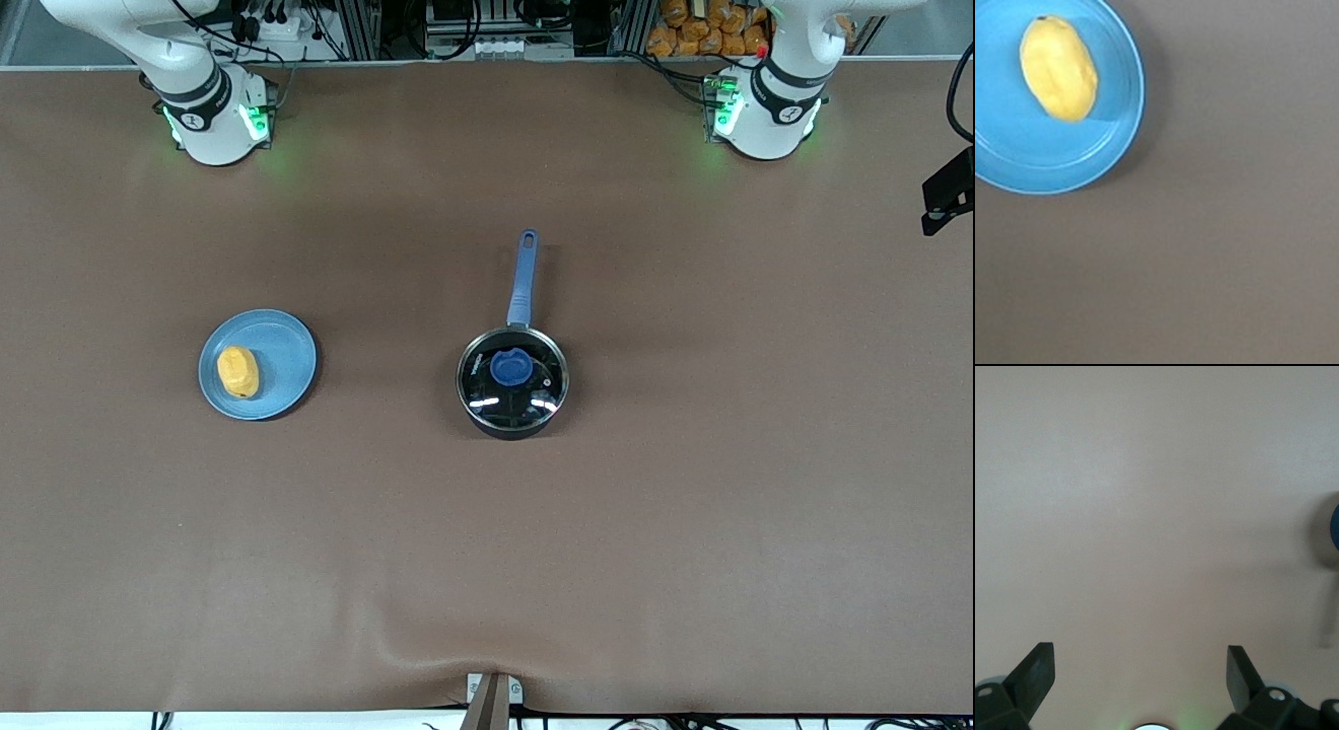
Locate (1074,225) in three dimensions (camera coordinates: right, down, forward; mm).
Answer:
(-76, 39, 663)

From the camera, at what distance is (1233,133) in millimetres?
616

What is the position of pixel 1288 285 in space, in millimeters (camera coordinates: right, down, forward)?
(123, 96, 656)

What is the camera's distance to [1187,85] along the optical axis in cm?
60.8

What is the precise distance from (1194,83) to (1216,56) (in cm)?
3.1

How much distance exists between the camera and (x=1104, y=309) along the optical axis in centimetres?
68.7

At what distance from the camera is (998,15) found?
601mm

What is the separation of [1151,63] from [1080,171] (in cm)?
11.6

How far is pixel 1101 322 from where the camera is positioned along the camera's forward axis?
27.24 inches

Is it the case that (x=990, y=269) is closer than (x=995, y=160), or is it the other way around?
(x=995, y=160)

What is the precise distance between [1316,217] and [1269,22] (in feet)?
0.60

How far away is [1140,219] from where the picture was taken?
653mm

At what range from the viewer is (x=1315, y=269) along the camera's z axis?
648 millimetres

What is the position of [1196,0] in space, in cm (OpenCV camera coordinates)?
(3.4, -15.6, 58.4)

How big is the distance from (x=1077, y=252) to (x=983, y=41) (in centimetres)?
21.3

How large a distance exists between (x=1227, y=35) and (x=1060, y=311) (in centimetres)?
31.2

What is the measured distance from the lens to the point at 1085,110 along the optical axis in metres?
0.57

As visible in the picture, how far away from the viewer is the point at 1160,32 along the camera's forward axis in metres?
0.60

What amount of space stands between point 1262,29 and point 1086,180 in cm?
20.3
